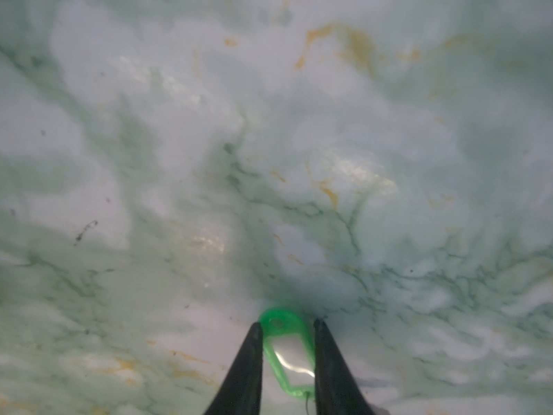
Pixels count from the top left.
Estimate depth: the green key tag. Report lengths in cm.
Maybe 9.9 cm.
